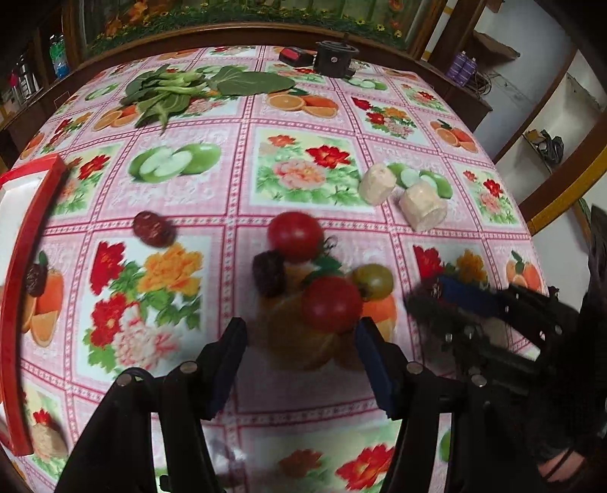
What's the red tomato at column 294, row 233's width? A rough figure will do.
about 3 centimetres
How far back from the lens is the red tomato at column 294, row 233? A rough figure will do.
about 13 centimetres
